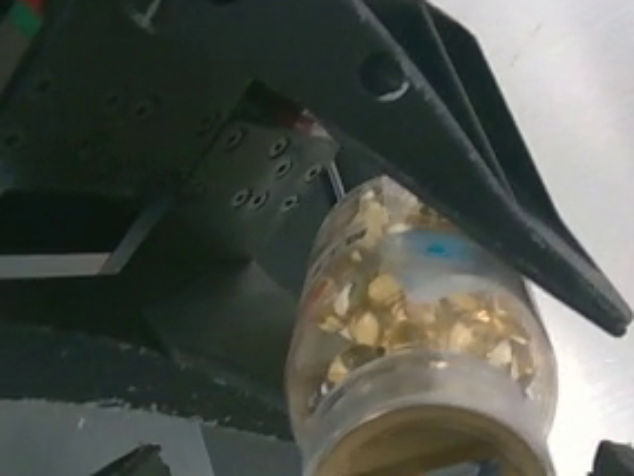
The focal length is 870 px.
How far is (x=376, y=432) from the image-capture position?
12.6 centimetres

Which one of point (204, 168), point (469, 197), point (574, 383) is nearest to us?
point (469, 197)

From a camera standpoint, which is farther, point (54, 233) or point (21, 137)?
point (54, 233)

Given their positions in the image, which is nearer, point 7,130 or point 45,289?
point 7,130

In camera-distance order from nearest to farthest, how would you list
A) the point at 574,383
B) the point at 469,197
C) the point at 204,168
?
the point at 469,197, the point at 204,168, the point at 574,383

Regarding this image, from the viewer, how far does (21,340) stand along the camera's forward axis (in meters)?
0.152

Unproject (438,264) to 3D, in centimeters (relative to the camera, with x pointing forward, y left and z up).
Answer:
(16.1, -2.3, -0.5)

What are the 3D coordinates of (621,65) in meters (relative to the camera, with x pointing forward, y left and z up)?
(0.386, -0.134, 0.075)

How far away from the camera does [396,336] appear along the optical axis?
0.149 m

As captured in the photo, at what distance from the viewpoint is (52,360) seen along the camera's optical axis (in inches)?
6.24

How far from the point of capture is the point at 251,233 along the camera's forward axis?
0.702ft

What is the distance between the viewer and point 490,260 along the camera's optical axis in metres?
0.166

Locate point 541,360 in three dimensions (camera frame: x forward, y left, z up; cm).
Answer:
(15.0, -4.0, -2.2)

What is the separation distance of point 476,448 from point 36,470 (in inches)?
20.22

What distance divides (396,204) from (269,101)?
0.111ft

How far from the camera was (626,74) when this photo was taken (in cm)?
38.4

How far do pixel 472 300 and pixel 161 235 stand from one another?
7.2 cm

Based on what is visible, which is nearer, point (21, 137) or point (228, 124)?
point (21, 137)

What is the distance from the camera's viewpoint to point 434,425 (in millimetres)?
125

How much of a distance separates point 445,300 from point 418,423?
1.27 inches

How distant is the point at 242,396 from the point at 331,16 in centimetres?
7.9

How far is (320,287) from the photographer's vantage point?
175 mm
